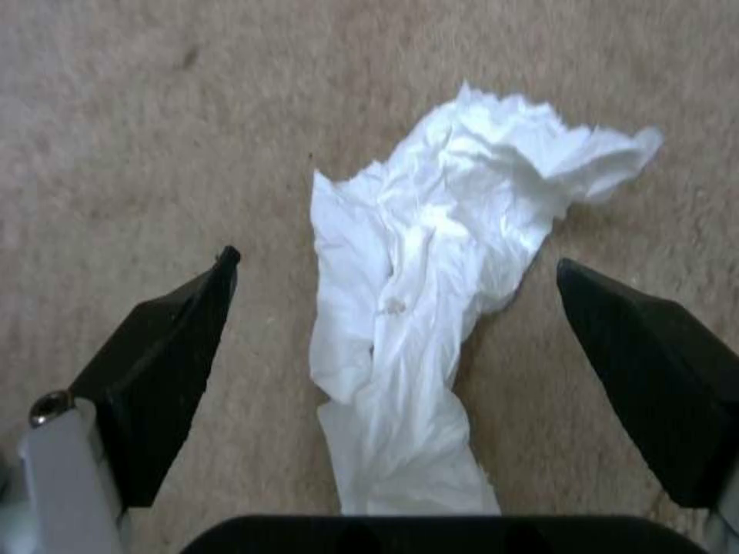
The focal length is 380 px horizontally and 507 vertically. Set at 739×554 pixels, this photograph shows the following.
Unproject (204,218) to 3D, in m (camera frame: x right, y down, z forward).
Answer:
(-0.076, -0.022, 0.170)

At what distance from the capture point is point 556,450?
0.469 ft

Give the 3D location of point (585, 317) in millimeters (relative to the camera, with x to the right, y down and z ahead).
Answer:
(61, 8, 106)

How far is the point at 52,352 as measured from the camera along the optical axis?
16.1 centimetres

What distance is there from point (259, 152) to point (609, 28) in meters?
0.170

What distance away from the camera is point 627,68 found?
166mm

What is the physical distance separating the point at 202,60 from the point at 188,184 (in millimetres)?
56

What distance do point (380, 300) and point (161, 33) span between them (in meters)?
0.172

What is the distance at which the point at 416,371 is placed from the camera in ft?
0.421

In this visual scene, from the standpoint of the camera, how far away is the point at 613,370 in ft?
0.308

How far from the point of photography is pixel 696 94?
0.522ft

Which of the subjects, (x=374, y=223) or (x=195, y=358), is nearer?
(x=195, y=358)

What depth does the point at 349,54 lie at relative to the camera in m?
0.185

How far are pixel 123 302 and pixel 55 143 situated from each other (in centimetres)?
8.5

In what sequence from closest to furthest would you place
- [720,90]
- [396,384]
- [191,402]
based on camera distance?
[191,402] → [396,384] → [720,90]

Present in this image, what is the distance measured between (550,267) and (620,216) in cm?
3.1

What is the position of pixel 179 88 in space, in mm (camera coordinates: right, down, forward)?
(-98, -74, 191)

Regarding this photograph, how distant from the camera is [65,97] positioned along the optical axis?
198mm

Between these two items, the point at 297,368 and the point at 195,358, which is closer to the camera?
the point at 195,358

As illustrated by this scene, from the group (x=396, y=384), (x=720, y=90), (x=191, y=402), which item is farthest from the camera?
(x=720, y=90)

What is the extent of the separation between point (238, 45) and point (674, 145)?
0.206 m

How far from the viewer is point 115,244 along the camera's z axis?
0.563 ft

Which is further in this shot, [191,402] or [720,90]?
[720,90]
